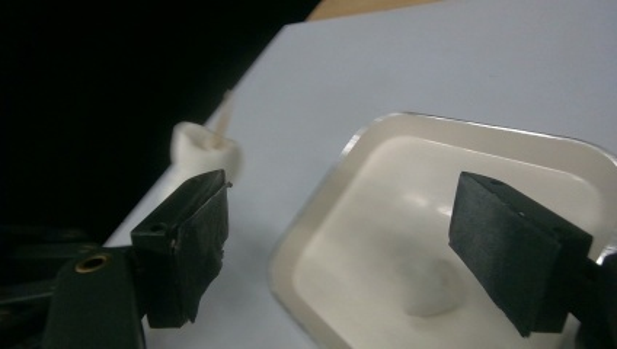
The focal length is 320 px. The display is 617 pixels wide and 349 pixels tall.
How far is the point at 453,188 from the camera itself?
0.19 m

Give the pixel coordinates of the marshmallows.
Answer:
(205, 149)

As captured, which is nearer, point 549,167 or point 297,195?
point 549,167

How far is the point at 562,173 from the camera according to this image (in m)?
0.16

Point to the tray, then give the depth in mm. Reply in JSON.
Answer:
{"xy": [377, 156], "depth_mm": 233}

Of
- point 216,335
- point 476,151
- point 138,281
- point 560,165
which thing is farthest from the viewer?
point 216,335

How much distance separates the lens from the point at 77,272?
6.0 cm

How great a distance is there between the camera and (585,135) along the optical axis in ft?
0.53

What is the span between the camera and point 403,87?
26.1 cm

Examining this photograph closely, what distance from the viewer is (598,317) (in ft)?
0.20

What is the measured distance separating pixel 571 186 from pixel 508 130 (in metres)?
0.04

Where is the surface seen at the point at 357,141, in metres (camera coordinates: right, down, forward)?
(0.036, -0.024, 0.230)

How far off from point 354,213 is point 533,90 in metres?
0.14

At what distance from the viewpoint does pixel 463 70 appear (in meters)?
0.23

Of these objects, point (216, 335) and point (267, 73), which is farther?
point (267, 73)

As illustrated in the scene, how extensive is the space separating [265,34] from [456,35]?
0.49m

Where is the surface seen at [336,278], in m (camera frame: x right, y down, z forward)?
(0.019, 0.065, 0.198)

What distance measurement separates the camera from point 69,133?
0.56 meters

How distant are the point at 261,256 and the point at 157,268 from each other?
0.19m
